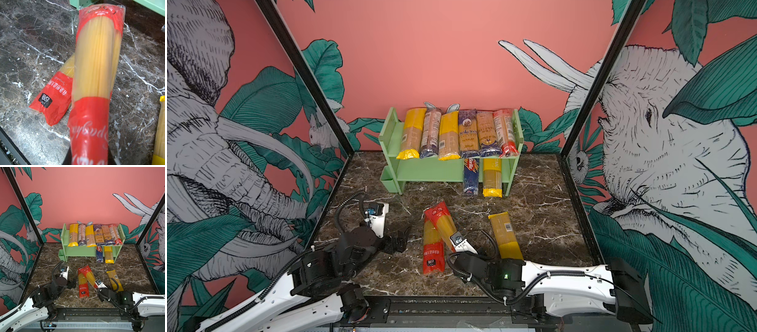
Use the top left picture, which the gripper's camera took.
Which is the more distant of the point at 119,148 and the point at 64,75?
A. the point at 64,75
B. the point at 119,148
A
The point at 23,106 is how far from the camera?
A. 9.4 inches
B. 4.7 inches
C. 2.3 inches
A
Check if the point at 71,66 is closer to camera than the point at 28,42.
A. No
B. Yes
B
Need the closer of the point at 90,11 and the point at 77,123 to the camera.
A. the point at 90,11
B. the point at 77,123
B
